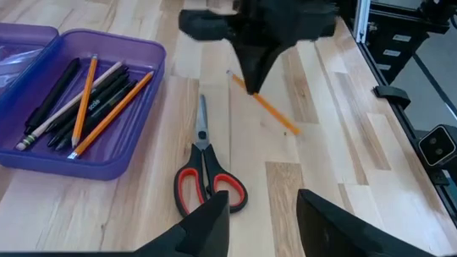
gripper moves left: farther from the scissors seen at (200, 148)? No
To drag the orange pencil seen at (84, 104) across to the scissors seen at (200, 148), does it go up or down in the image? Down
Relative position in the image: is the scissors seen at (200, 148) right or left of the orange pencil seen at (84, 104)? Right
